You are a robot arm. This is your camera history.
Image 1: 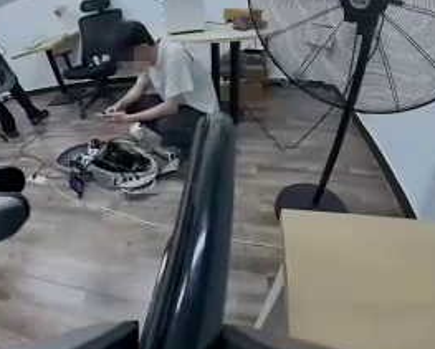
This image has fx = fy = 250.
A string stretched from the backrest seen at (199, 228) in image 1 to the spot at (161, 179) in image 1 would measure 1.6 m.
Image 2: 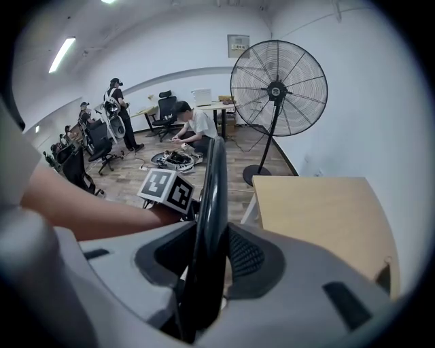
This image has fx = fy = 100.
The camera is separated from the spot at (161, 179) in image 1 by 1.6 m.
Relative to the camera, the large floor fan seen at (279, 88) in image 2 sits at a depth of 0.5 m.
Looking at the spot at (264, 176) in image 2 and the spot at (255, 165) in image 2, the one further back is the spot at (255, 165) in image 2.
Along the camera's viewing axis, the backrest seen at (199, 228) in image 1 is 0.1 m out.
